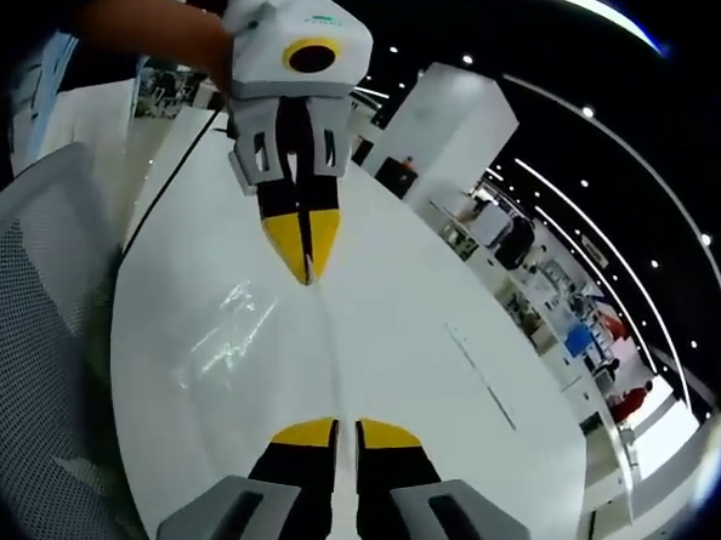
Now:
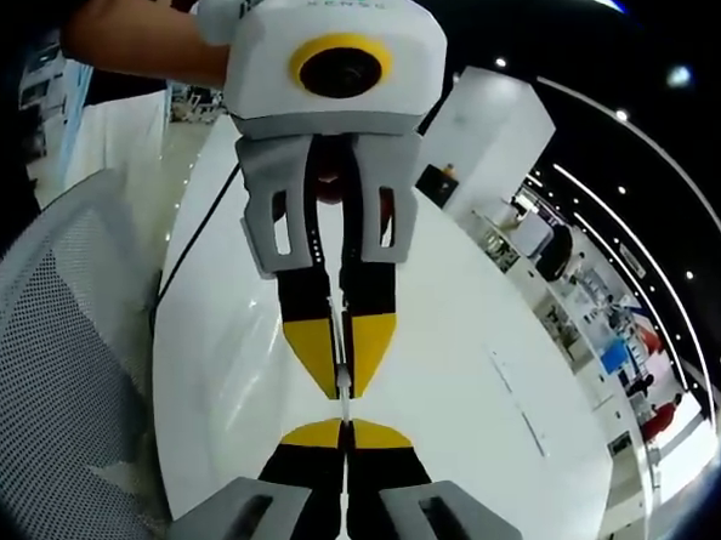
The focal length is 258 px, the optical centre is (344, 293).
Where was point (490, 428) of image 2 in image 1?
[457, 402]
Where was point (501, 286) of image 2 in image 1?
[460, 270]
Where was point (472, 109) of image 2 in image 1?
[434, 104]
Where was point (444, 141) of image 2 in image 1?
[405, 135]
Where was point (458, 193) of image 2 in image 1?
[417, 185]
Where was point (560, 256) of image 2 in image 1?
[519, 245]
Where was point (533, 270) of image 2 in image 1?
[492, 258]
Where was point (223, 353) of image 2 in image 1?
[182, 327]
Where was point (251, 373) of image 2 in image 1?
[210, 345]
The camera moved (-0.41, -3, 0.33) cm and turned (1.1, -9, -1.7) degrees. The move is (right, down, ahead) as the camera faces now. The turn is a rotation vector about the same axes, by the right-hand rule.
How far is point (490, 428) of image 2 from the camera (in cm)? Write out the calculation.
In image 1: (457, 402)
Lens distortion: too large to triangulate
Depth ~ 33.5 cm
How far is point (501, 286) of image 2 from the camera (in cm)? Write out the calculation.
In image 1: (460, 270)
Lens distortion: too large to triangulate
Depth ~ 87.5 cm
